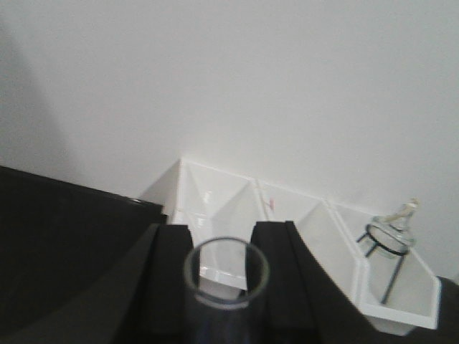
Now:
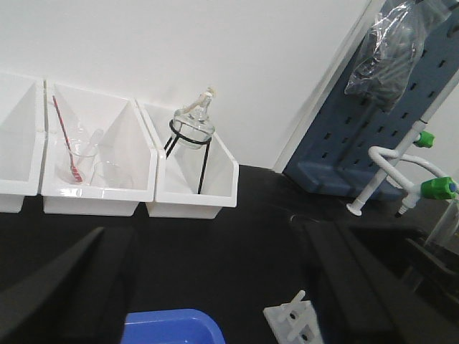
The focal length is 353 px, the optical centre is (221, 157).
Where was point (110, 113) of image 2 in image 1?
[300, 209]
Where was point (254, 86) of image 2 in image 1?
[445, 193]
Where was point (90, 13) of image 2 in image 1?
[303, 127]
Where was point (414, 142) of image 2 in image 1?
out of view
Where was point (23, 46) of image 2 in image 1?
[245, 152]
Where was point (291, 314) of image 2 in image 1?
out of view
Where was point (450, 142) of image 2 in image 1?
out of view
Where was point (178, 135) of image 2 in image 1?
[377, 244]
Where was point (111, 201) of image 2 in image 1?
hidden
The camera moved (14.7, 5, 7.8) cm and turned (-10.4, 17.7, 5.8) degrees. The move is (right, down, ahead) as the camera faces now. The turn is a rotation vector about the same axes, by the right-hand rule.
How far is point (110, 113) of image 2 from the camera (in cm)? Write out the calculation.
Match in image 1: (300, 209)
Lens distortion: small
With the camera's turn undone = (300, 209) rotated by (10.4, -17.7, -5.8) degrees = (191, 141)
Disparity in x = 191 - 110 = 81 px
Pixels from centre = 191 - 221 = -30 px
Depth = (focal length * move right - pixels from centre * move ahead) / disparity = (353 * 14.7 - (-30) * 7.8) / 81 = (5189.1 - (-234)) / 81 = 5423.1 / 81 = 67.0 cm
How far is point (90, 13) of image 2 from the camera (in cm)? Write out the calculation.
Match in image 1: (303, 127)
Lens distortion: small
With the camera's turn undone = (303, 127) rotated by (10.4, -17.7, -5.8) degrees = (186, 59)
Disparity in x = 186 - 90 = 96 px
Pixels from centre = 186 - 221 = -35 px
Depth = (focal length * move right - pixels from centre * move ahead) / disparity = (353 * 14.7 - (-35) * 7.8) / 96 = (5189.1 - (-273)) / 96 = 5462.1 / 96 = 56.9 cm
